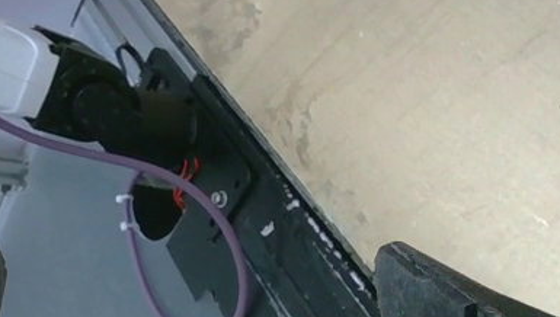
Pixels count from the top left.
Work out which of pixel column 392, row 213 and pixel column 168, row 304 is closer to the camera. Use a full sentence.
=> Between pixel column 392, row 213 and pixel column 168, row 304, the one that comes first in depth is pixel column 392, row 213.
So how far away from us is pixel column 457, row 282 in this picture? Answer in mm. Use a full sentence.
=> Along the camera's viewing axis, pixel column 457, row 282 is 117 millimeters out.
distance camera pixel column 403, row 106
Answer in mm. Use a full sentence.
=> Pixel column 403, row 106 appears at a camera distance of 392 millimeters.
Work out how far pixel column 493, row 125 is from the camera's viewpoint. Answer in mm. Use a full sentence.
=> The distance from the camera to pixel column 493, row 125 is 349 millimeters.
